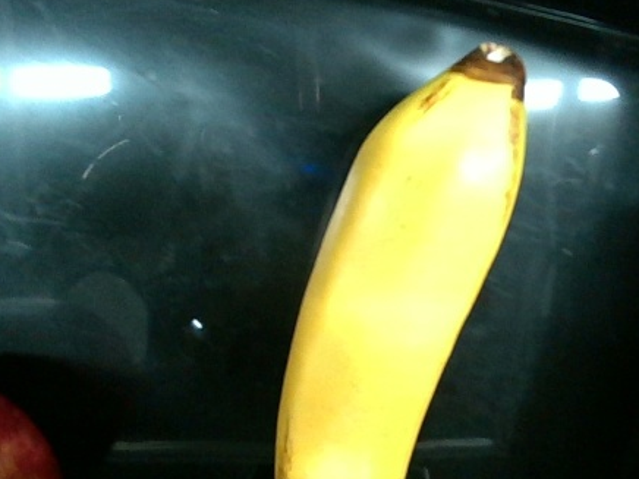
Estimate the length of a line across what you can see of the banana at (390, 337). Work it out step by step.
True size ≈ 3.5 cm
Edges: (299, 312), (451, 355)
Size in pixels = √((451 − 299)² + (355 − 312)²) = 158 px
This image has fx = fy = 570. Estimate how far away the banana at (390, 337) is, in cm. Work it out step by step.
Distance = focal length × true size ÷ size in pixels = 570 × 3.5 ÷ 158 = 12.6 cm
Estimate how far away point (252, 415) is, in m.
0.18
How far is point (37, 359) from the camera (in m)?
0.17
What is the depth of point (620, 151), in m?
0.17
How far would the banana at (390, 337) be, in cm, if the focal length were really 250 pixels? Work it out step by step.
Distance = focal length × true size ÷ size in pixels = 250 × 3.5 ÷ 158 = 5.5 cm
